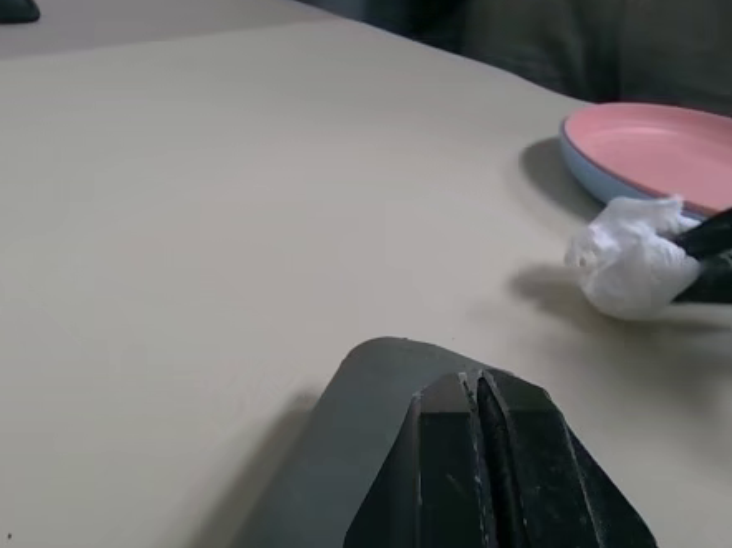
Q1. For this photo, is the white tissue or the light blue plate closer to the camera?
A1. the white tissue

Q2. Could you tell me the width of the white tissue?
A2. roughly 2.1 in

